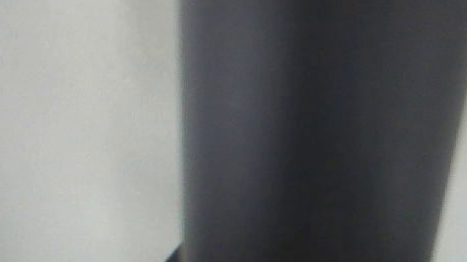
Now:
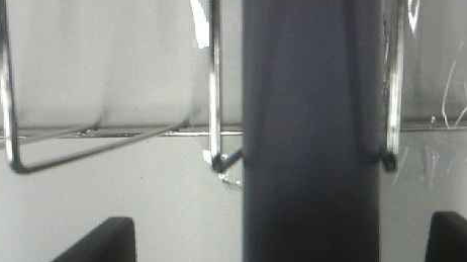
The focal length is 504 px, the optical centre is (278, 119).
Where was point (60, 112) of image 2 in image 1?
out of view
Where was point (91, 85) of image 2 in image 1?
out of view
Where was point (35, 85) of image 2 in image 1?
out of view
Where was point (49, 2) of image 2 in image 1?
out of view
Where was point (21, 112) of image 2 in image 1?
out of view
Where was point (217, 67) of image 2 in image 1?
out of view
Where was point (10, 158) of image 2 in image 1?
out of view
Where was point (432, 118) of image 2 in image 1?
out of view
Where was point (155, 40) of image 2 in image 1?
out of view
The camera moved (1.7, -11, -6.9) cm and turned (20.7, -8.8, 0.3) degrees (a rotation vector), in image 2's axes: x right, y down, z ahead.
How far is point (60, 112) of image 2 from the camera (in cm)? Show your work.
In image 1: out of view, so can't triangulate
Depth ≈ 20.8 cm
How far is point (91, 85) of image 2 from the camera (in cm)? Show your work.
In image 1: out of view, so can't triangulate
Depth ≈ 20.4 cm
